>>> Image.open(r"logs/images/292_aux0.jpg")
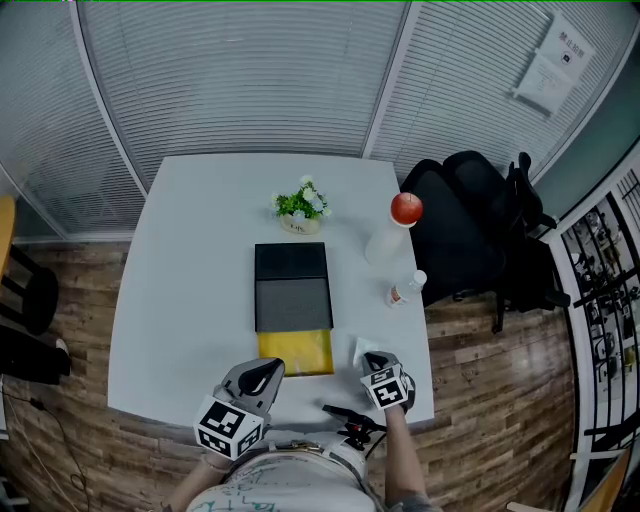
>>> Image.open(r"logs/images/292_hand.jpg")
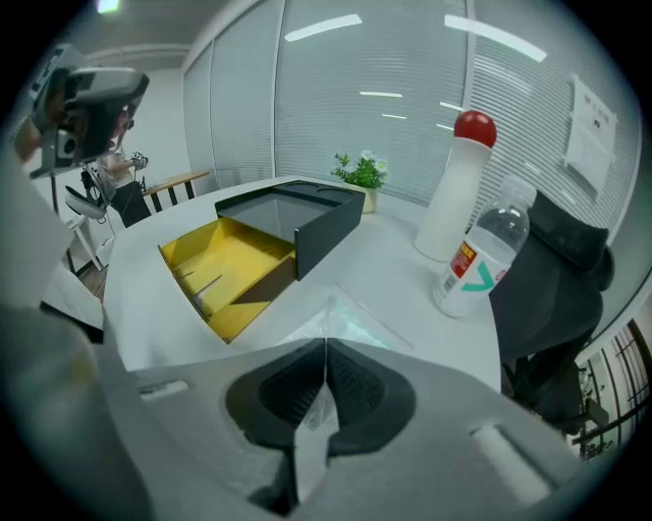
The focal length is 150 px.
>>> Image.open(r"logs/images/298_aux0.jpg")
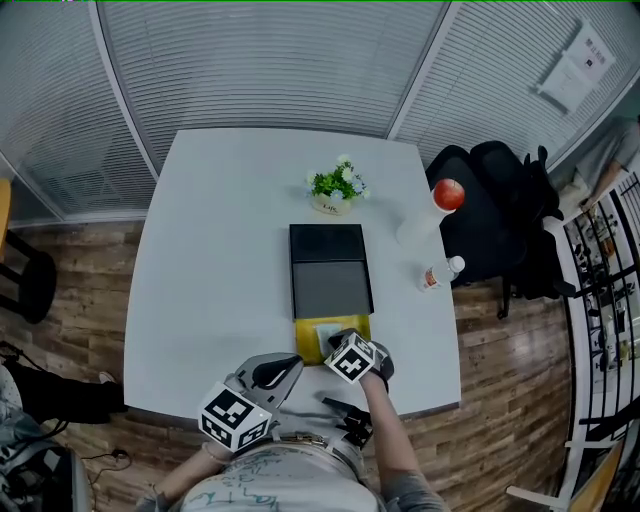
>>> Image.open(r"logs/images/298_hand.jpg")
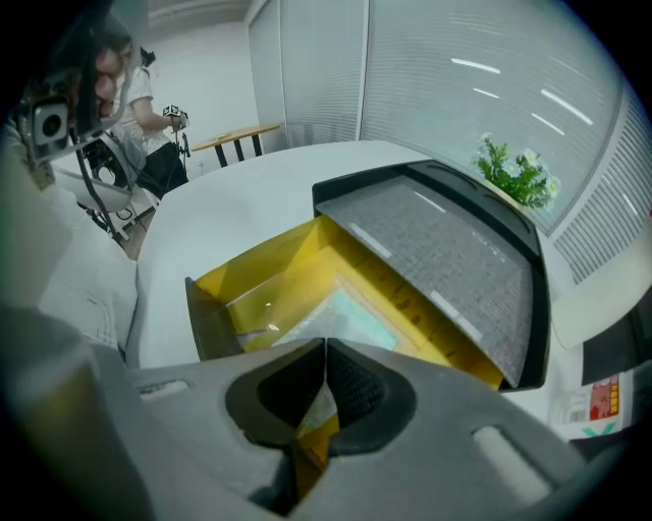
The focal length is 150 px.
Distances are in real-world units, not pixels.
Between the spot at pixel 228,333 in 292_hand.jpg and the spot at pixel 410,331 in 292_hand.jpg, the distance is 203 millimetres.
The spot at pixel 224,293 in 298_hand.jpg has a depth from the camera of 121 millimetres.
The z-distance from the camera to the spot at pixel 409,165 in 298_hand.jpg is 172 millimetres.
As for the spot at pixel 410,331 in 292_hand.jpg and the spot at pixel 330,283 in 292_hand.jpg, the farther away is the spot at pixel 330,283 in 292_hand.jpg.
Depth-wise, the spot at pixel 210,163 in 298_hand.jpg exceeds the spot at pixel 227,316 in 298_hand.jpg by 1785 millimetres.
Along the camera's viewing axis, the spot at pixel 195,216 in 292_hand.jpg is 364 millimetres out.
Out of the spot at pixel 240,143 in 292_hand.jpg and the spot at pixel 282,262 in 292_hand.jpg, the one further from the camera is the spot at pixel 240,143 in 292_hand.jpg.
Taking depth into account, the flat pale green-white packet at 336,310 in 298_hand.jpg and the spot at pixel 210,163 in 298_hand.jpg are 3115 millimetres apart.
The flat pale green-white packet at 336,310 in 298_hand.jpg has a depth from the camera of 128 millimetres.
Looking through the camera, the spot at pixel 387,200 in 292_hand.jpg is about 624 millimetres away.
